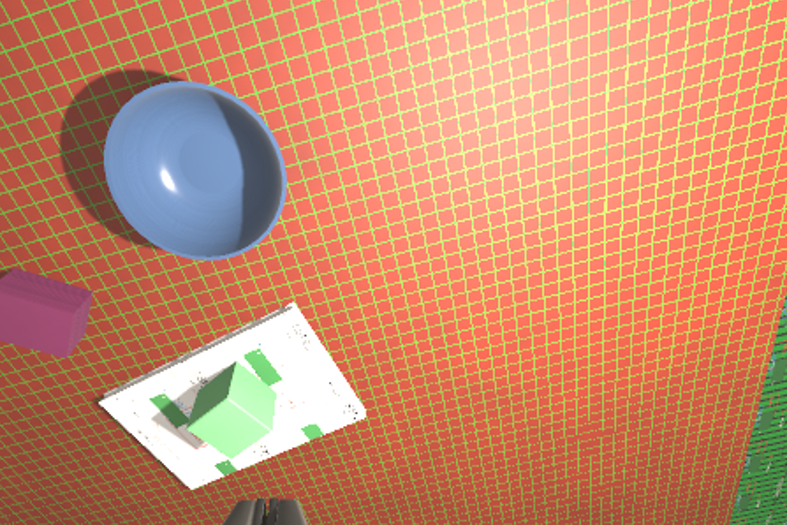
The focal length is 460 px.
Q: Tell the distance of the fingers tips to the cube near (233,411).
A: About 30.8 centimetres straight-line.
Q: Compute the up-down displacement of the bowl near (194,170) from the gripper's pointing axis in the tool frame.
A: Nudge it 4.8 centimetres up.
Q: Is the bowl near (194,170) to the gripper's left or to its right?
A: I'm going with left.
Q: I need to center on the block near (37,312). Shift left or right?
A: Hmm, left.
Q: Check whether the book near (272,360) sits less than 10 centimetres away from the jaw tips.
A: no
